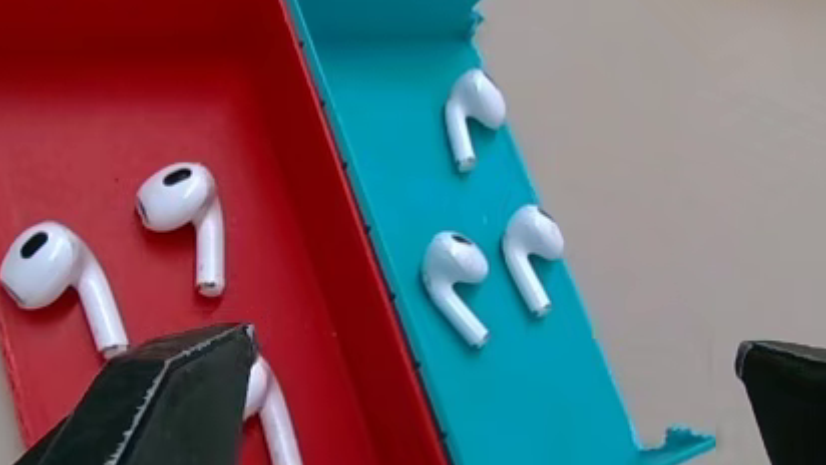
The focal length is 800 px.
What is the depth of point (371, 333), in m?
0.170
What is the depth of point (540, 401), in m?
0.204
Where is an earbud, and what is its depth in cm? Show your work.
Pixel: (47, 261)
Opposite edges: (10, 246), (119, 313)
Span in the image = √((119 − 10)² + (313 − 246)²) = 128 px
True span ≈ 2.4 cm
Depth = focal length × true span ÷ span in the image = 800 × 2.4 ÷ 128 = 15.0 cm
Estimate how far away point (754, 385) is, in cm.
9.8
